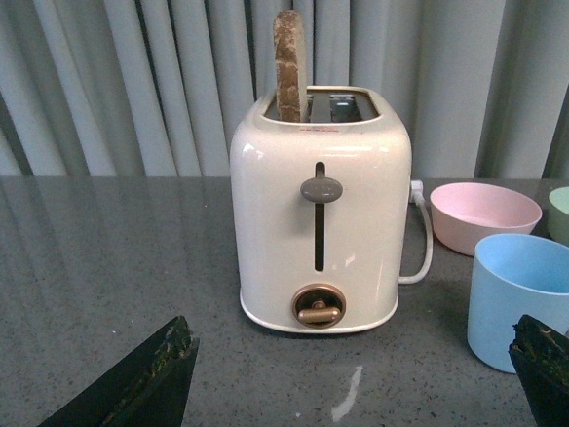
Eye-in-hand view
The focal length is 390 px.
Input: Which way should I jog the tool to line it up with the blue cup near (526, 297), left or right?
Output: right
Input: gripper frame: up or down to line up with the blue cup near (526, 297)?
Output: down
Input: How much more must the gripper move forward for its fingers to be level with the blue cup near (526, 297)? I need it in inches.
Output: about 4.3 in
